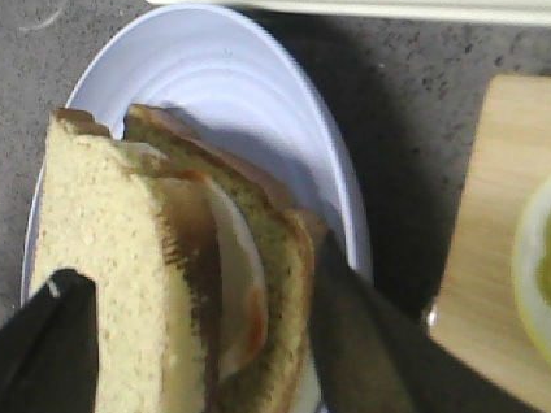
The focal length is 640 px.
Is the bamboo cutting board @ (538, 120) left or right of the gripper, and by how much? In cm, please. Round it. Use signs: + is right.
8
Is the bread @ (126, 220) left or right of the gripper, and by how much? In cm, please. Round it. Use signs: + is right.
-2
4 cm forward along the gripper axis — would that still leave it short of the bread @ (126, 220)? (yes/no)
yes
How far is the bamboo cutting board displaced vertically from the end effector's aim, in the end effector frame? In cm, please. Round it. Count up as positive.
2
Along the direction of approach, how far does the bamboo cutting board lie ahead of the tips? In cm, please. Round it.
5
